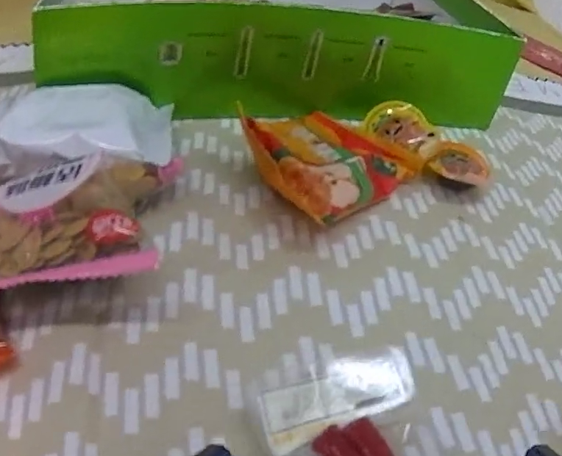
Any idea how far the orange snack bag at (323, 169) is from the seed bag at (57, 222)?
Answer: 11.2 cm
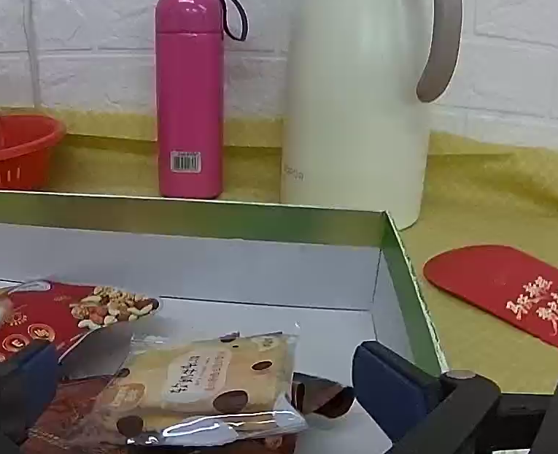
Any idea how far the green cardboard box at (417, 313) is from point (166, 53)?
Answer: 34.9 cm
